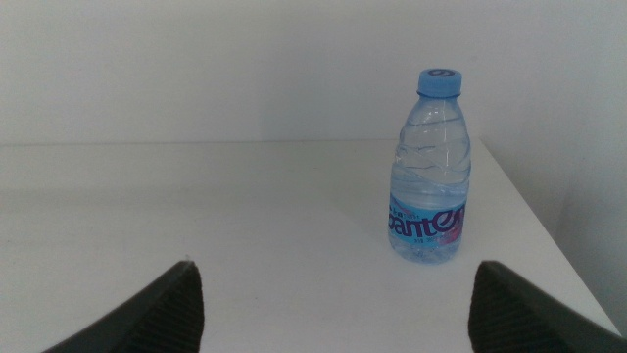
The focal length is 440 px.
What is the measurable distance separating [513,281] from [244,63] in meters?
0.536

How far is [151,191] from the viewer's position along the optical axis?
20.75 inches

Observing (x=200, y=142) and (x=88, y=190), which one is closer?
(x=88, y=190)

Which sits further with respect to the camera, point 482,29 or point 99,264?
point 482,29

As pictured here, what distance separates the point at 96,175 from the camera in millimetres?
567

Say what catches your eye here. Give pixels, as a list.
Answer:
- water bottle [431,176]

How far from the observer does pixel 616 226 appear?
54.0 cm

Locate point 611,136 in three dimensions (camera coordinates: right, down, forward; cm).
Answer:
(37.8, -5.3, 55.0)

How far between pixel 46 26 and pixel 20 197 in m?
0.223

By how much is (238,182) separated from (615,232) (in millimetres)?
463

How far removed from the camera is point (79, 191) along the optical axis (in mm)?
531

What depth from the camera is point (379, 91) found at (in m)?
0.606

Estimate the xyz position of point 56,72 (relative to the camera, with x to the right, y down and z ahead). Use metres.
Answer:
(-0.339, -0.145, 0.600)

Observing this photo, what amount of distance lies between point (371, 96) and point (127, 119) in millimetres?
346

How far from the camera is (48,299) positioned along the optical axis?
0.367 metres

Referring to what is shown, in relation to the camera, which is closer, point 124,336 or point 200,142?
point 124,336

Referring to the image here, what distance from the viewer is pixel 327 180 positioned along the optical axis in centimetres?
54.0

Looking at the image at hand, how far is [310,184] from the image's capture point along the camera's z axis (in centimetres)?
53.3
